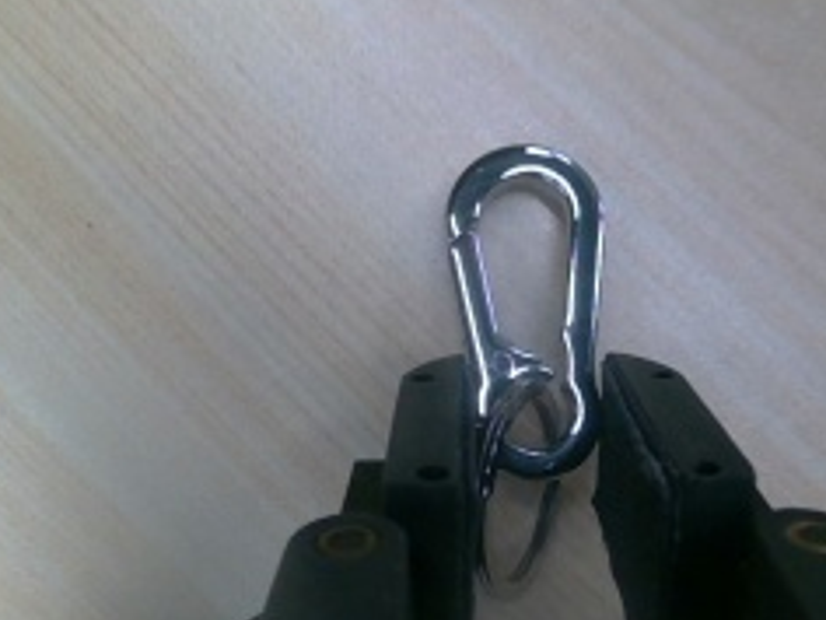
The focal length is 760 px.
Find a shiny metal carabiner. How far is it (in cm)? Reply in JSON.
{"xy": [512, 373], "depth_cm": 9.6}
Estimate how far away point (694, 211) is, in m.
0.118
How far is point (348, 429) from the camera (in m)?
0.120
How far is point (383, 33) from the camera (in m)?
0.117
